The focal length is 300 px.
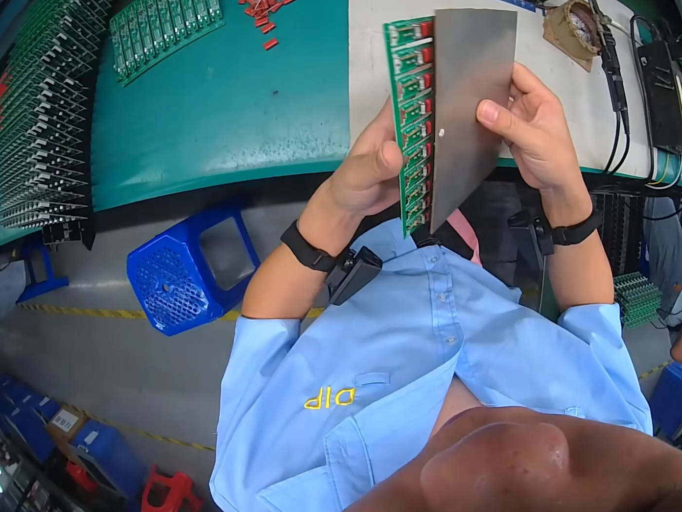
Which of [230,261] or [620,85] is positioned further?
[230,261]

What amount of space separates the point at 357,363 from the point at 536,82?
31.0cm

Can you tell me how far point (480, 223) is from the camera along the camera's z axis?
1.572 feet

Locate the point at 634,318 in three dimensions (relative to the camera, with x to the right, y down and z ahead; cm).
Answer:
(75.4, 17.0, 49.0)

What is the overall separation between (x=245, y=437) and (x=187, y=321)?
607 millimetres

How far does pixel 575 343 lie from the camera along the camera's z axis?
0.24 m

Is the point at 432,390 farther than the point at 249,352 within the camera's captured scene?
No

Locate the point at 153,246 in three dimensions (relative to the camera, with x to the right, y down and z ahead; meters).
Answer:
(-0.492, -0.023, 0.675)

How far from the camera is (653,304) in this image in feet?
1.54

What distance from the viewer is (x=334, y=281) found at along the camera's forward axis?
321 mm

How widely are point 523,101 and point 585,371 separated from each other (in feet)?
0.89

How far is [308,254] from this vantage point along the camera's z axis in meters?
0.31

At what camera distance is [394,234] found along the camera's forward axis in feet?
1.62

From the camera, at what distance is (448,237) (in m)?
0.49

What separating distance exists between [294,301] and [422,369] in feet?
0.54

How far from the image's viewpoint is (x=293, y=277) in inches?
13.28

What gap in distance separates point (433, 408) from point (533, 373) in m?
0.11

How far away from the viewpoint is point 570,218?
23.8cm

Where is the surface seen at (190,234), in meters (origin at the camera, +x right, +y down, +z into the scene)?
(-0.384, -0.052, 0.698)

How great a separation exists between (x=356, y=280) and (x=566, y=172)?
23.5 cm

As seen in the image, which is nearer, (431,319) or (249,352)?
(249,352)
